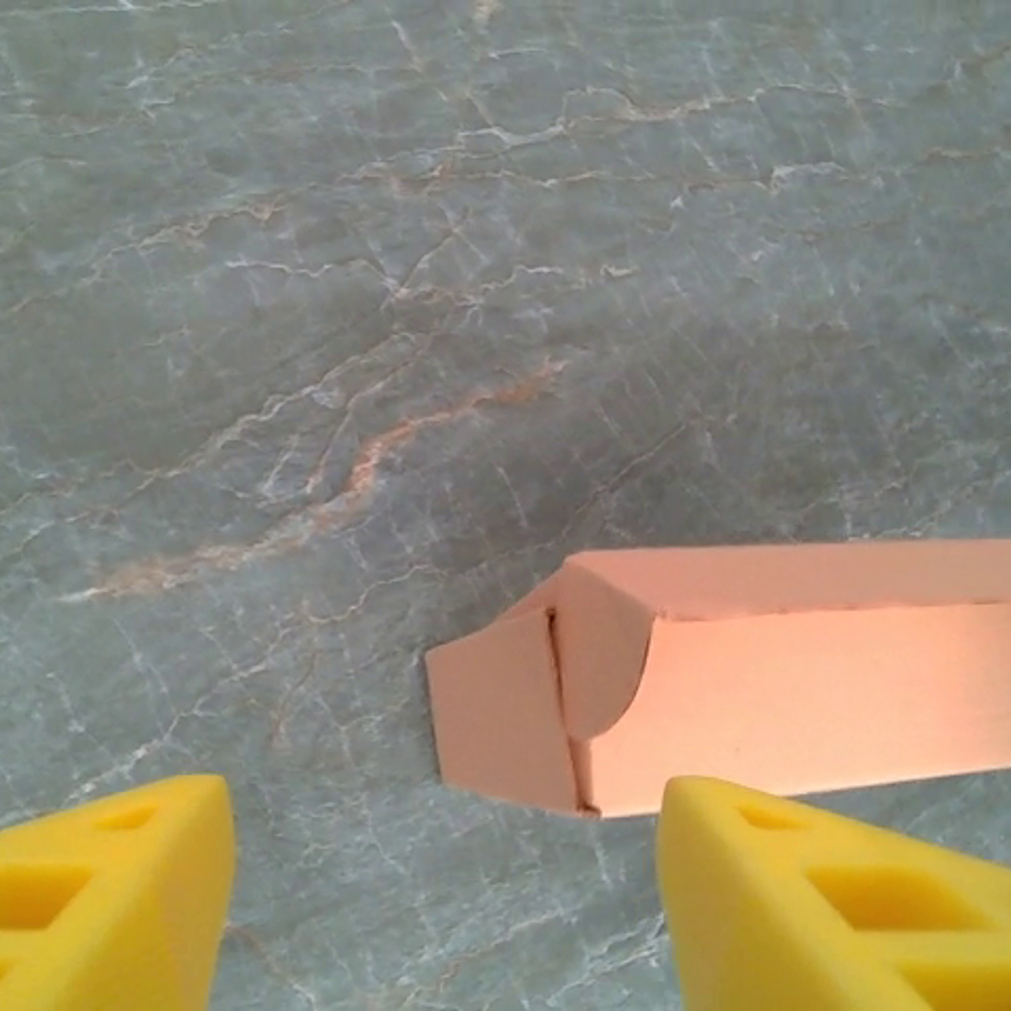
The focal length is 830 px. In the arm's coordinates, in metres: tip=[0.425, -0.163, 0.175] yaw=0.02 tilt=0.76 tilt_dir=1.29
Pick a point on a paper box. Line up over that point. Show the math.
Paper box: at (778, 668)
Where the gripper would land: (303, 766)
Offset right in the picture ~ 0.077 m
Offset up in the picture ~ 0.020 m
Picture right, in the arm's axes = (cos(yaw), sin(yaw)) = (cos(0.02), sin(0.02)) = (1.000, 0.020)
Picture up, in the arm's axes = (-sin(yaw), cos(yaw)) = (-0.020, 1.000)
Move = offset right * picture right + offset up * picture up = 0.077 * (1.000, 0.020) + 0.020 * (-0.020, 1.000) = (0.077, 0.022) m
Target = tip + move = (0.425, -0.163) + (0.077, 0.022) = (0.502, -0.141) m
Distance to move = sqrt(0.077**2 + 0.022**2) = 0.080 m
Lined up before the move (within 0.02 m)? 0.080 >= 0.02, so no
